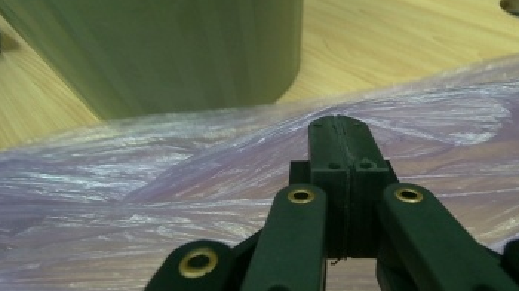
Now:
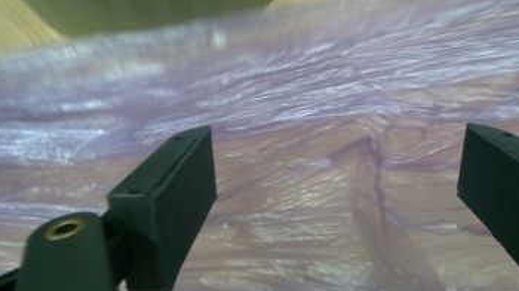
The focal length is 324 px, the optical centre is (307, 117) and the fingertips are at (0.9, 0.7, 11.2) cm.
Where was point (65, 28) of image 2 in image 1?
[111, 118]
